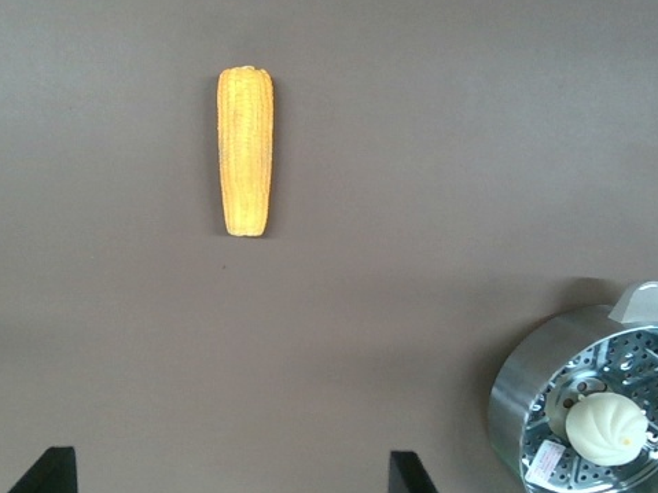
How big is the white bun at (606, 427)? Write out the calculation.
Actual span ≈ 7.7 cm
Opposite edges: (606, 392), (606, 466)
Span in the image = 466 - 392 = 74 px
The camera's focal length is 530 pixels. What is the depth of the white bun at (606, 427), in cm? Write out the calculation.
Distance from the camera = focal length · actual span / span in the image = 530 · 7.7 / 74 = 55.1 cm
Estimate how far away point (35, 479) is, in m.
0.129
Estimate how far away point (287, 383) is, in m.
0.578
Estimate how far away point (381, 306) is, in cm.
56.3
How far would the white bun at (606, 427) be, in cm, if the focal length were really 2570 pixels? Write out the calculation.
Distance from the camera = focal length · actual span / span in the image = 2570 · 7.7 / 74 = 267.4 cm
